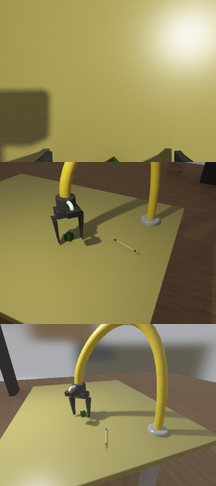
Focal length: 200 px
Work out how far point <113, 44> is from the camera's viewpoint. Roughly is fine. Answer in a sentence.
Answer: The camera is 15cm from point <113, 44>.
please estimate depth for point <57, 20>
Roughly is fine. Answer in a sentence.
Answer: It's 15cm away.
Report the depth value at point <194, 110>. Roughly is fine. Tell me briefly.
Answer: Roughly 15cm.
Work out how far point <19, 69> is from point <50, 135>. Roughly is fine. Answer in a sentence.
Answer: It's about 6cm.
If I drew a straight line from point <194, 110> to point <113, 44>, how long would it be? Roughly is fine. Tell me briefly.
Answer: About 8cm.
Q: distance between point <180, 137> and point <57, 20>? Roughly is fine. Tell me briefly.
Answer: 13cm
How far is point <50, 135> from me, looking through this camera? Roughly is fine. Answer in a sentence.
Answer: I'd estimate 16cm.
